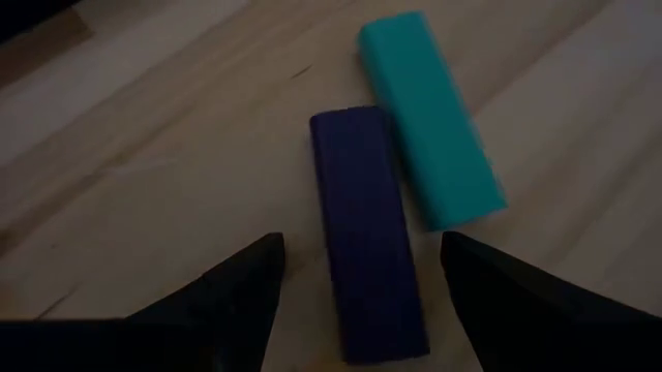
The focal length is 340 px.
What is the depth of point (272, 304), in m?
0.09
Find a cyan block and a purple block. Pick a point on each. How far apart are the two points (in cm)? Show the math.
Cyan block: at (429, 119), depth ≈ 10.6 cm
Purple block: at (367, 234), depth ≈ 9.7 cm
Difference in the image plane ≈ 4.1 cm
Depth difference = 10.6 − 9.7 = 0.9 cm
Straight-line distance = √(difference in the image plane² + depth difference²) = √(4.1² + 0.9²) = 4.2 cm
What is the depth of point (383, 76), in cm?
11.1
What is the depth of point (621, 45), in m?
0.13
